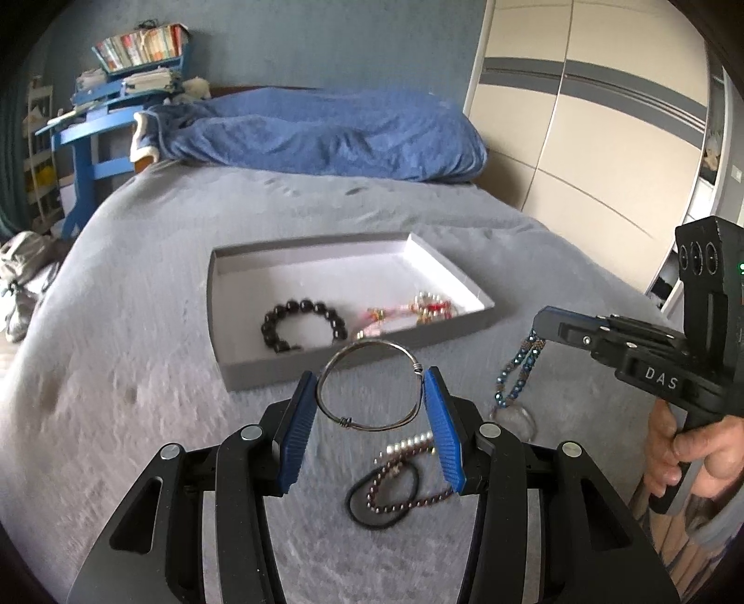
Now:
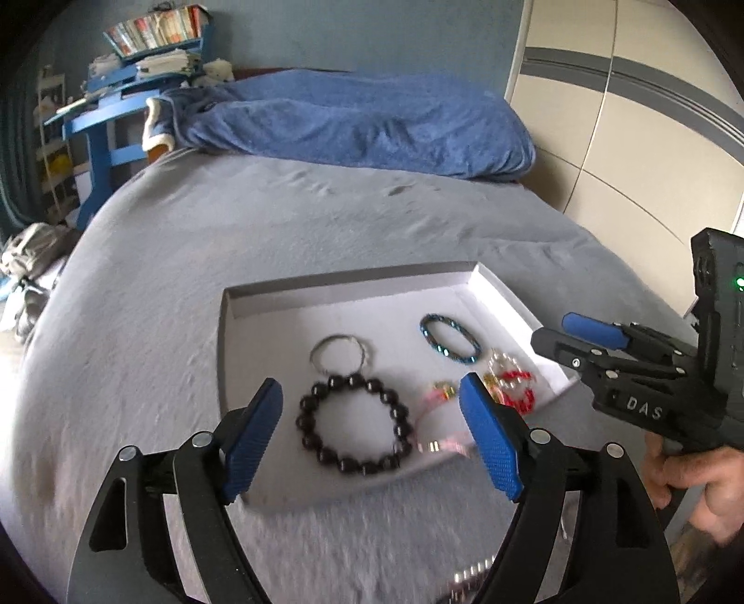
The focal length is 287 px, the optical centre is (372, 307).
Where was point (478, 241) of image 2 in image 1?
[421, 226]
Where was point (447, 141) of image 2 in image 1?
[403, 148]
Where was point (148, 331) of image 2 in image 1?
[150, 285]
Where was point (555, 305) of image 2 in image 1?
[487, 267]
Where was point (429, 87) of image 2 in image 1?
[388, 100]
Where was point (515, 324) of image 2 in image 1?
[441, 274]
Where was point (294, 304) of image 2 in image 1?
[264, 263]
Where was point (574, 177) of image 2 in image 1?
[530, 176]
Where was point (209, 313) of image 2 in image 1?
[199, 272]
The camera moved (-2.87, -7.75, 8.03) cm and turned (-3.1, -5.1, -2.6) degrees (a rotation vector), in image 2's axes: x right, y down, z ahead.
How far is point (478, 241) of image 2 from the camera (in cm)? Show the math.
Same point in image 1: (421, 226)
Lens distortion: too large to triangulate
Depth ~ 47.7 cm
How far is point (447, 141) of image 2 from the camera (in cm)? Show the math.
Same point in image 1: (403, 148)
Lens distortion: too large to triangulate
Depth ~ 82.8 cm
